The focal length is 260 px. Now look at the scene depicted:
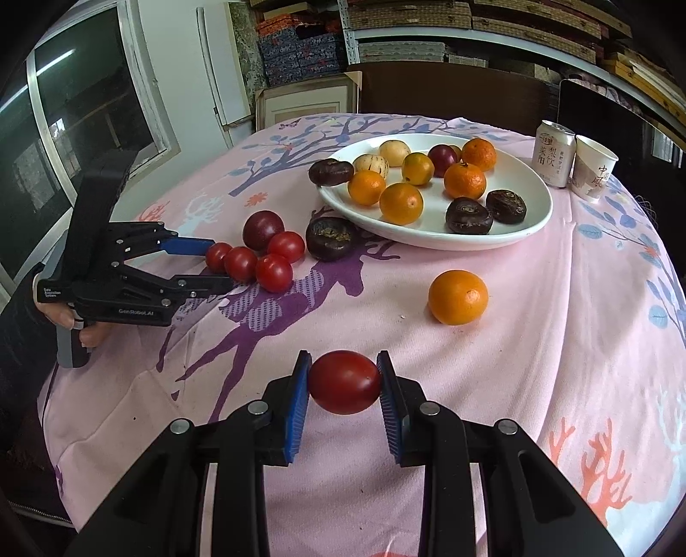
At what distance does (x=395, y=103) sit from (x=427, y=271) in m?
1.11

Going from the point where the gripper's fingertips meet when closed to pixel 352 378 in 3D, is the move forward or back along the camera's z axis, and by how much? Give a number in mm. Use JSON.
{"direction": "back", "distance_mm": 28}

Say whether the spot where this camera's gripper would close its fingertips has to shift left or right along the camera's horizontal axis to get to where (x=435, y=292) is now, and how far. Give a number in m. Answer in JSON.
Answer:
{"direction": "right", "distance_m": 0.055}

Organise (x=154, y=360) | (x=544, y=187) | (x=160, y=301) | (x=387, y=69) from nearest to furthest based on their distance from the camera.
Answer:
(x=160, y=301) → (x=154, y=360) → (x=544, y=187) → (x=387, y=69)

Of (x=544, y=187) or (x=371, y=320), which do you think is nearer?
(x=371, y=320)

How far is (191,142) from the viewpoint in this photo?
103.5cm

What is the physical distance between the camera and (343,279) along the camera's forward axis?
0.668ft

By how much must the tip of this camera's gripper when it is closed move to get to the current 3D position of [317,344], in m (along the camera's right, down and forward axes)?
(-0.019, -0.002, 0.041)

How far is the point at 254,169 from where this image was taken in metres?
0.39

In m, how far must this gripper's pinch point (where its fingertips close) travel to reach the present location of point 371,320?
0.05

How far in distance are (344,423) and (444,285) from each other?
10.1 cm

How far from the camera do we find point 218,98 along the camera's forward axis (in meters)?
1.02

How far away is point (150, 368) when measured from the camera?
171mm

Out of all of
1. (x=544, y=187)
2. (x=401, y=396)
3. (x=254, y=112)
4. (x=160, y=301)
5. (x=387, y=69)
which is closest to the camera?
(x=401, y=396)

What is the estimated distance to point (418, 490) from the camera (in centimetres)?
10.1

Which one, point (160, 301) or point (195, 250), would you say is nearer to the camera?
point (160, 301)

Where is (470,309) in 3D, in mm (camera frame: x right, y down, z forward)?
(76, 11, 147)

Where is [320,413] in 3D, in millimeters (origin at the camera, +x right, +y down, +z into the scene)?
(-14, 69, 140)

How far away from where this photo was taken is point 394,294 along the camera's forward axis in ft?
0.61

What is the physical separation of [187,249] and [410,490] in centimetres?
27.1

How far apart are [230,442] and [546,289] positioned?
226mm

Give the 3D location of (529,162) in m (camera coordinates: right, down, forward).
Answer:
(0.294, -0.207, 0.308)

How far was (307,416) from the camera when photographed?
0.457 feet

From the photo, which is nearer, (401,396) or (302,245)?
(401,396)

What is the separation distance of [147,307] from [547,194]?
1.185 feet

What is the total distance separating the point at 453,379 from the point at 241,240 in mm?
236

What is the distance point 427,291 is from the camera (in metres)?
0.18
